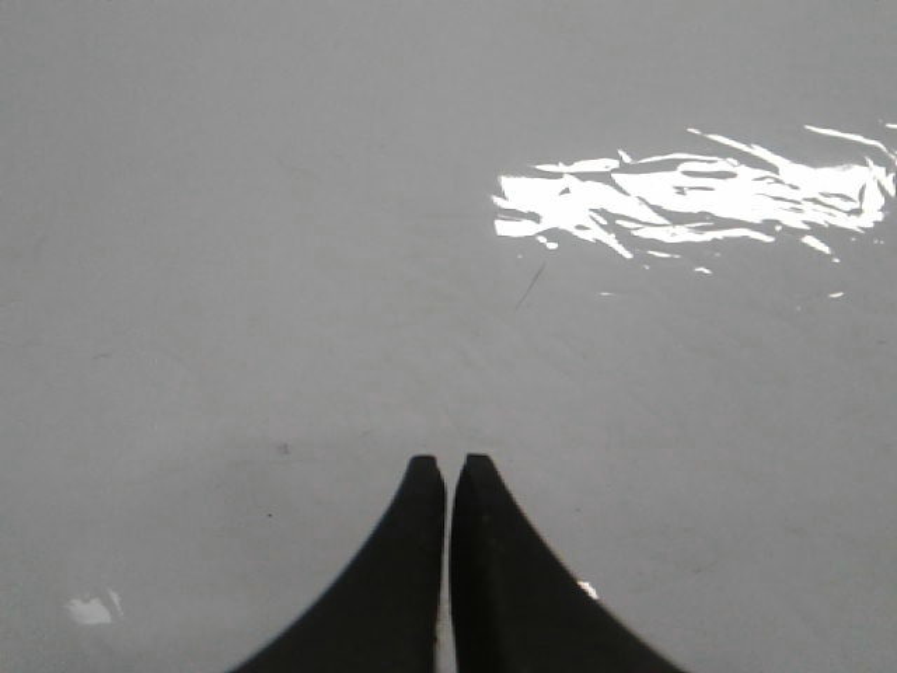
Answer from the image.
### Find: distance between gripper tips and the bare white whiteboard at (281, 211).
134 millimeters

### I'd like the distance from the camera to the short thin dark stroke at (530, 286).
210 millimeters

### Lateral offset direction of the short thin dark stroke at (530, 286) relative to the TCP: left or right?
right

